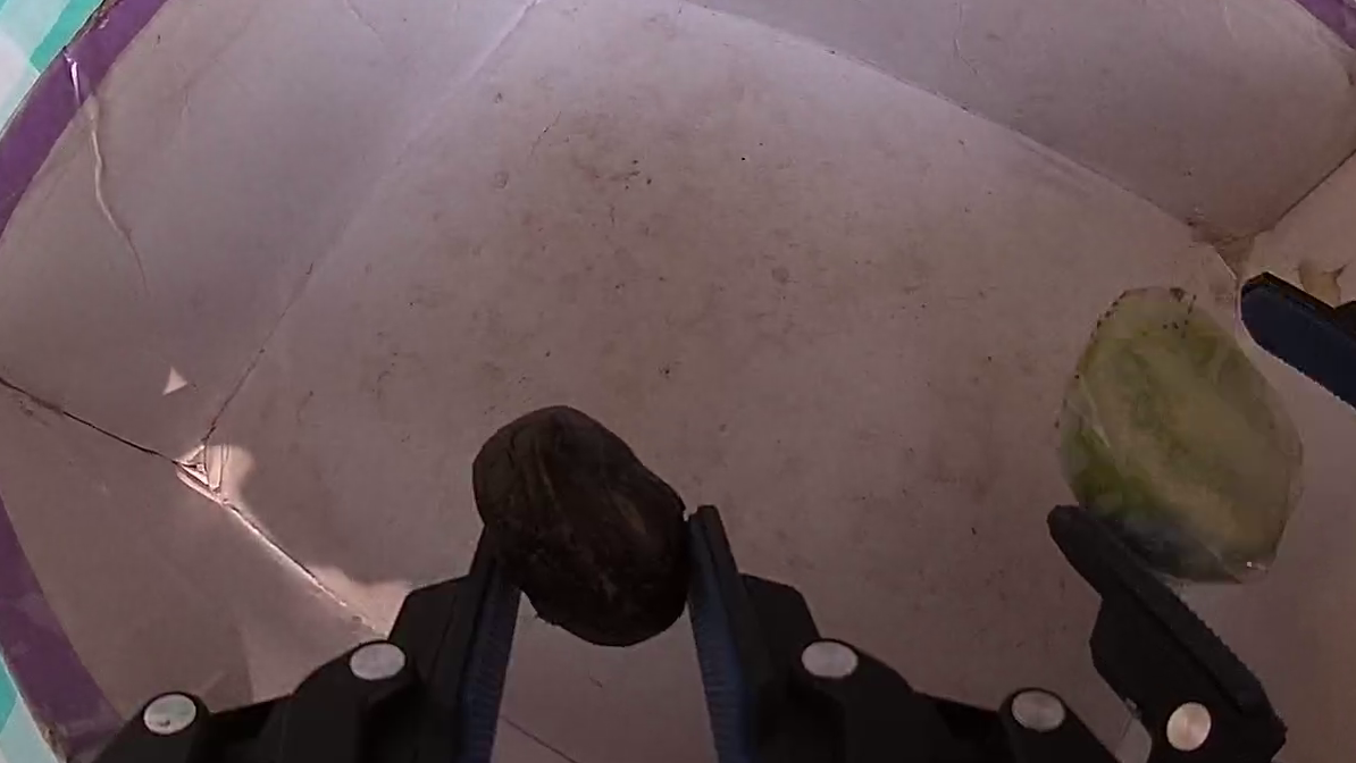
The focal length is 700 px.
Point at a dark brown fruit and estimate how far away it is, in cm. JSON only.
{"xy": [584, 526], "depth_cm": 9.6}
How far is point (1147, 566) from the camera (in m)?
0.09
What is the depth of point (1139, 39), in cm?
13.9
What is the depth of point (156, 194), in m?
0.16
